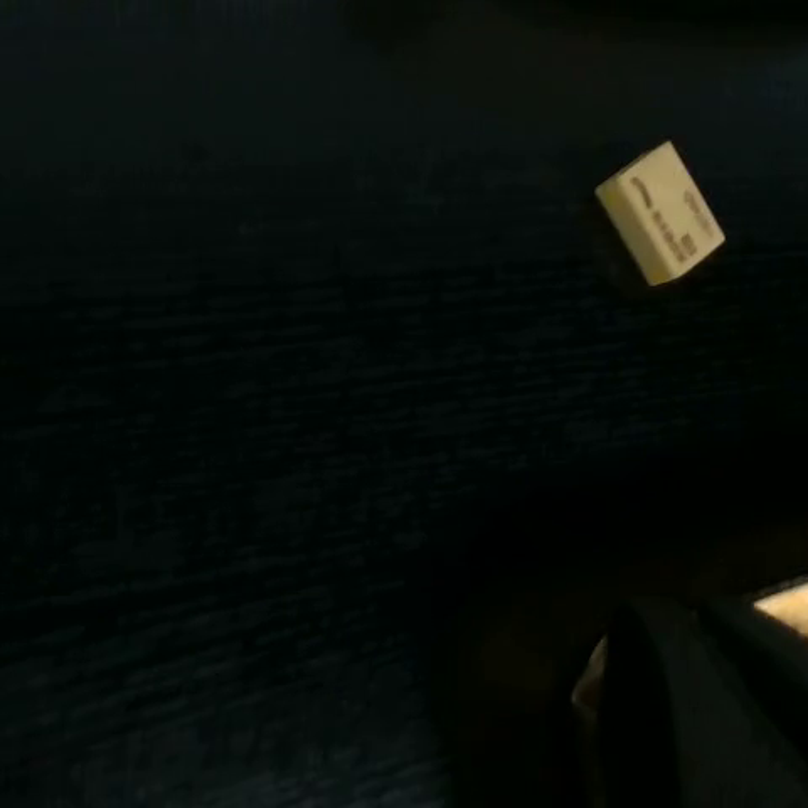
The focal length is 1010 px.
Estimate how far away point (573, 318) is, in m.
0.283
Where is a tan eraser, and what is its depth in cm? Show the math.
Location: (660, 214)
Edges: (631, 164), (691, 267)
Apparent size = √((691 - 631)² + (267 - 164)²) = 119 px
Physical size ≈ 3.4 cm
Depth = focal length × physical size / apparent size = 1010 × 3.4 / 119 = 28.9 cm
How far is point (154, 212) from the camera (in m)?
0.244
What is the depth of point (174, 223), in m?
0.245
